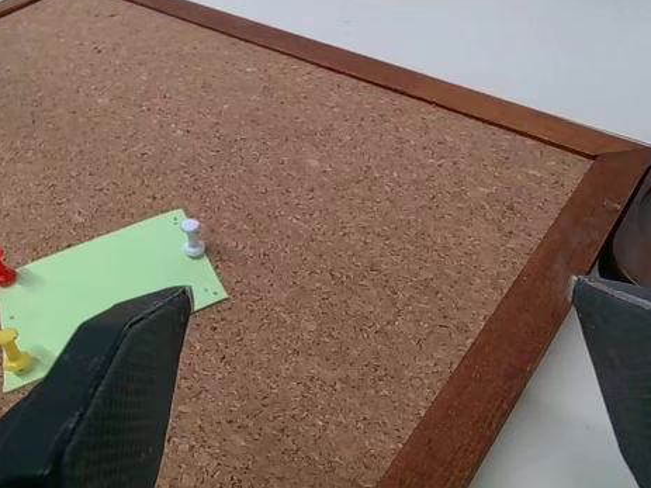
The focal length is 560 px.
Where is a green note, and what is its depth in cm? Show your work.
Pixel: (113, 290)
Endpoints: (1, 329), (204, 247)
Size in the image = sqrt((204 - 1)^2 + (329 - 247)^2) = 219 px
Physical size: about 7.2 cm
Distance from the camera = focal length * physical size / size in the image = 560 * 7.2 / 219 = 18.4 cm
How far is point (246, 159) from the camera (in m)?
0.24
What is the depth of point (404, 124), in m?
0.25
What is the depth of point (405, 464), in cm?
14.3
